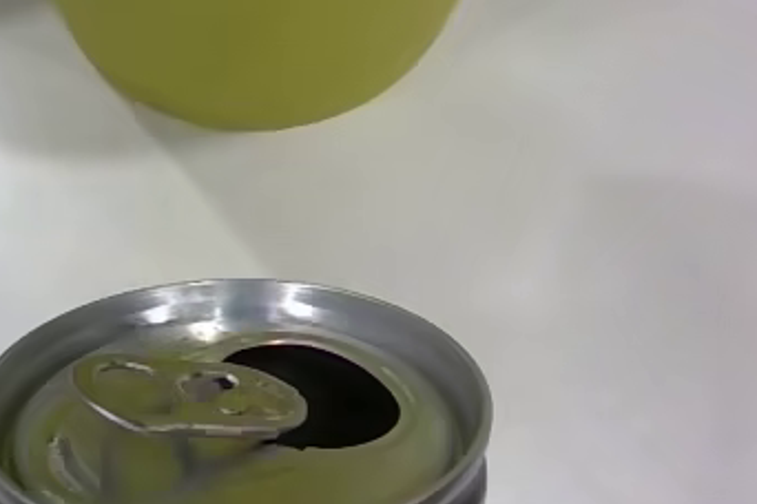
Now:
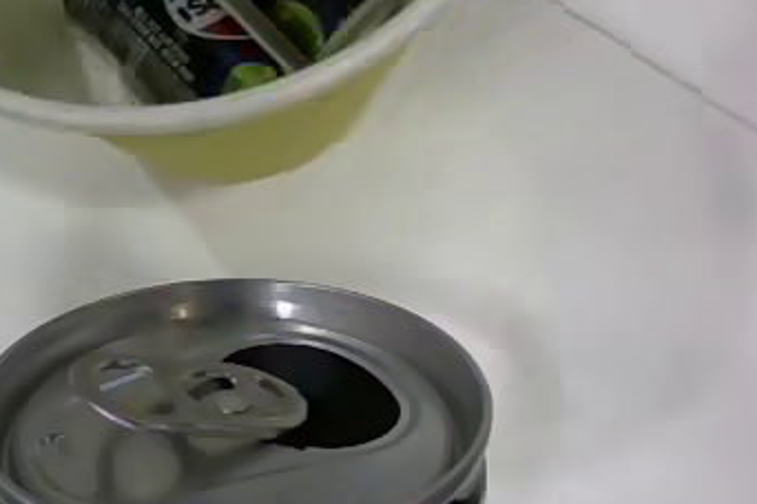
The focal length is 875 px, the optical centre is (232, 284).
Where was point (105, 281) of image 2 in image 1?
[64, 264]
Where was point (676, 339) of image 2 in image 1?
out of view
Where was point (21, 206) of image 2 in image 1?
out of view
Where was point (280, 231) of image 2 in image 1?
[319, 206]
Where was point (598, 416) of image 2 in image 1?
out of view
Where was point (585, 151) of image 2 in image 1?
[734, 123]
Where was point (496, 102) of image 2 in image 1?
[611, 59]
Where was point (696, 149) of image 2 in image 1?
out of view
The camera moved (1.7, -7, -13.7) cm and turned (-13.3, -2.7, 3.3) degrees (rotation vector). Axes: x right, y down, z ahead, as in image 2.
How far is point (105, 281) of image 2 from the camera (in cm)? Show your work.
In image 1: (64, 264)
Lens distortion: small
Without the rotation = (64, 264) rotated by (13.3, 2.7, -3.3) degrees = (95, 66)
Disparity in y = 66 - 281 = -215 px
Pixels from centre = 66 - 284 = -218 px
Depth = (focal length × move down - pixels from centre × move ahead) / disparity = (875 × (-7) - (-218) × (-13.7)) / (-215) = (-6125 - 2986.6) / (-215) = -9111.6 / (-215) = 42.4 cm
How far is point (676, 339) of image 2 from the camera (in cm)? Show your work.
In image 1: out of view, so can't triangulate
Estimated depth ≈ 39.7 cm
